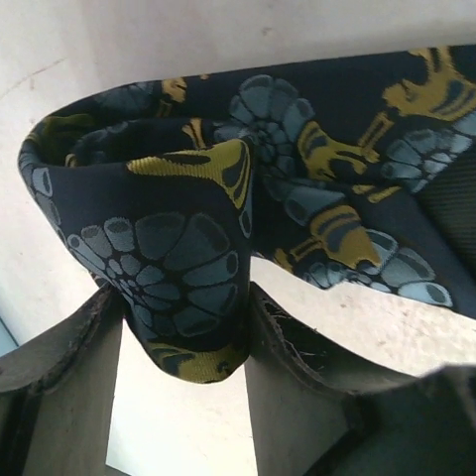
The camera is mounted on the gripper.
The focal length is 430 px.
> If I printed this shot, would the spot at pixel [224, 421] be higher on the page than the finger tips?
no
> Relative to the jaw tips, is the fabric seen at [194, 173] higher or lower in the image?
higher
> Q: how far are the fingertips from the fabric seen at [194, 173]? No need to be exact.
roughly 6 centimeters
